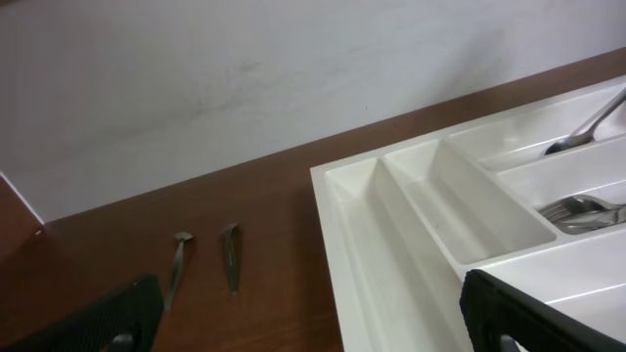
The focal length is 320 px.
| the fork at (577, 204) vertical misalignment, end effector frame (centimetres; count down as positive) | 8.3 |
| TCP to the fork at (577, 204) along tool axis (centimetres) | 18.6 |
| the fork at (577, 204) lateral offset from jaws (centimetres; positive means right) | 25.0 |
